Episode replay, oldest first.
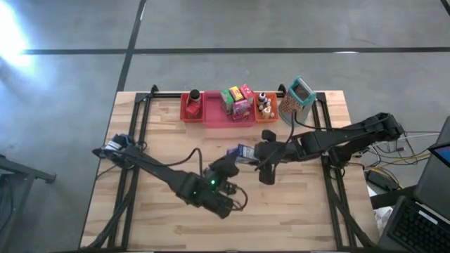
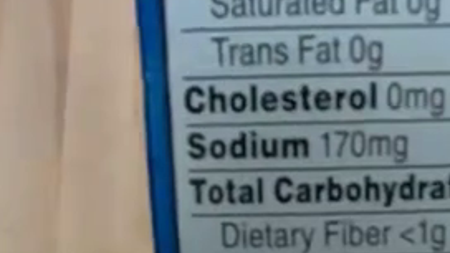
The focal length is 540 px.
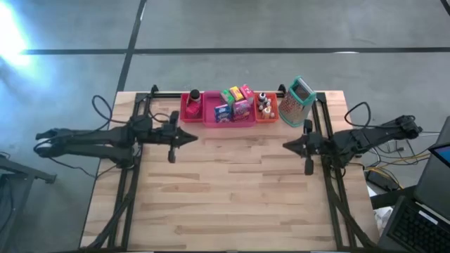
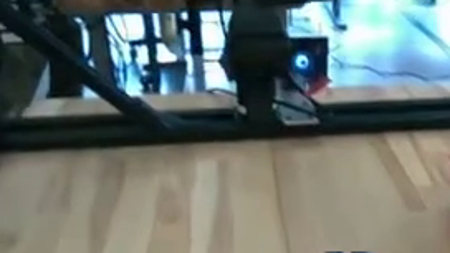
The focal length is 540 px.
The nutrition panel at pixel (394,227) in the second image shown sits 46 mm from the camera.
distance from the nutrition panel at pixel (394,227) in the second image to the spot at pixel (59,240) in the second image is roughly 307 mm
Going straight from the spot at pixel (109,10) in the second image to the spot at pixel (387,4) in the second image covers 389 mm.
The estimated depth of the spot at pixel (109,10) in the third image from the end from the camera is 416 mm.
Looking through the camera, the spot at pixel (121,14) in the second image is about 414 mm away.
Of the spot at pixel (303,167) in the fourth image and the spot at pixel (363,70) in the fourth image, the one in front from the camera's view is the spot at pixel (303,167) in the fourth image.
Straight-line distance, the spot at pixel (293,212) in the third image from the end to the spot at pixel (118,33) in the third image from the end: 372 mm.
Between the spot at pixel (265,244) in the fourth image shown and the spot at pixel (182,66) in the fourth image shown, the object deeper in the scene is the spot at pixel (182,66) in the fourth image shown.
